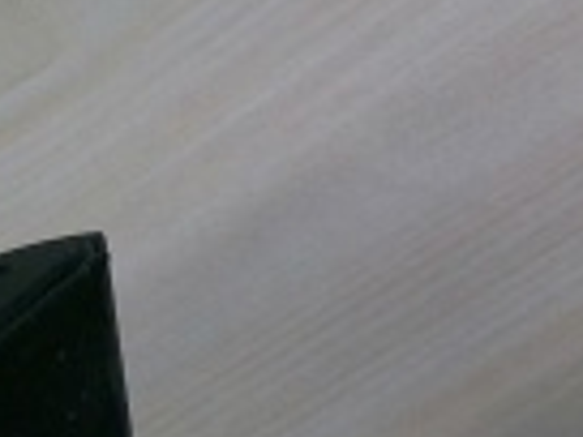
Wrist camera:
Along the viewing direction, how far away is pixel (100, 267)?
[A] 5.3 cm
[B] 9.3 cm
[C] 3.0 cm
B
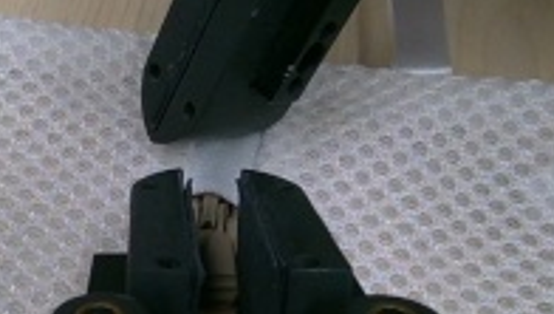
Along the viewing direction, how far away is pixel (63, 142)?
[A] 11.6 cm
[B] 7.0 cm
A
